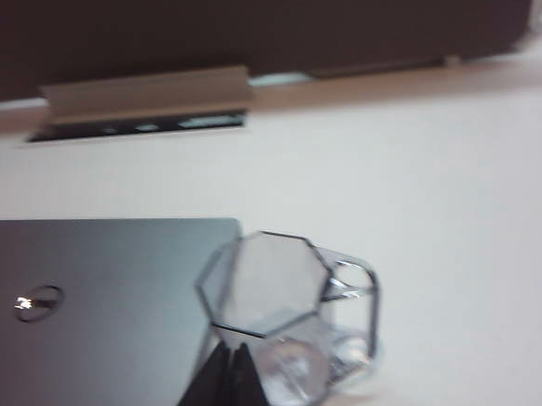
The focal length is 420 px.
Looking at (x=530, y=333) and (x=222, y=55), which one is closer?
(x=530, y=333)

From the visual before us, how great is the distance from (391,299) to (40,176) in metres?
0.511

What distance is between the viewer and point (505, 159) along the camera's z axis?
468mm

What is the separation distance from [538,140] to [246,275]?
1.298 ft

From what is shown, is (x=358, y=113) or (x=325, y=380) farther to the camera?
(x=358, y=113)

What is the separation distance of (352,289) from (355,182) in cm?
15.7

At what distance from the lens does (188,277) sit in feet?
1.238

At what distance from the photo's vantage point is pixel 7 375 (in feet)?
1.077

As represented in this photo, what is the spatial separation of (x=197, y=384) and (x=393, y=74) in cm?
68.5

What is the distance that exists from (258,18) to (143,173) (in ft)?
0.967

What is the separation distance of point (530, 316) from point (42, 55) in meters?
0.789

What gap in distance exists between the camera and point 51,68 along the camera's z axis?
2.445 feet

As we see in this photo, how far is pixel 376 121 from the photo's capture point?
22.77 inches

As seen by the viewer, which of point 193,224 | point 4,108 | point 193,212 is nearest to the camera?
point 193,224

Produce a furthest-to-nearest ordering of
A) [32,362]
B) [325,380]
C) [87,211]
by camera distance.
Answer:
[87,211]
[32,362]
[325,380]

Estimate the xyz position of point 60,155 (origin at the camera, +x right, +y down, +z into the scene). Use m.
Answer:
(-0.319, -0.072, 0.649)

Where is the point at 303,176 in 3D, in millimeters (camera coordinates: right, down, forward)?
(39, -32, 504)

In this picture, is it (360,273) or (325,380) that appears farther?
(360,273)

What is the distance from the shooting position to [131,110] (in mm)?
739

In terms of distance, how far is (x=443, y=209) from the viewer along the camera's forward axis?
423 millimetres

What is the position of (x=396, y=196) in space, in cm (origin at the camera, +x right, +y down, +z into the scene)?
(13.2, -0.6, 44.8)

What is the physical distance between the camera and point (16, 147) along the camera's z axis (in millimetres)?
696

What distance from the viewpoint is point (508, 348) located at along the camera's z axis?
302mm
